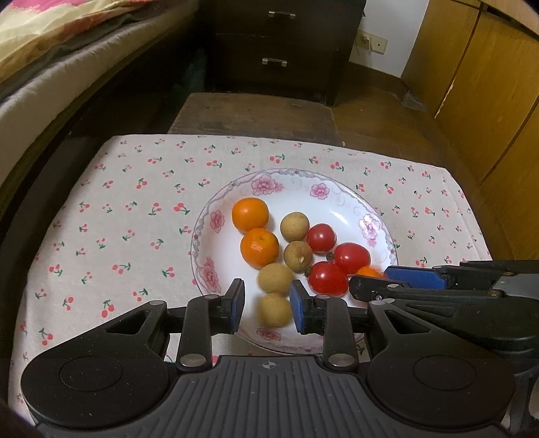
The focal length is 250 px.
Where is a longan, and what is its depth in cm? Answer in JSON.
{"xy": [275, 310], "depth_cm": 18.2}
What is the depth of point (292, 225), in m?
0.230
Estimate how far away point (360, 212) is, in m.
0.252
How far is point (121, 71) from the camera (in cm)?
33.4
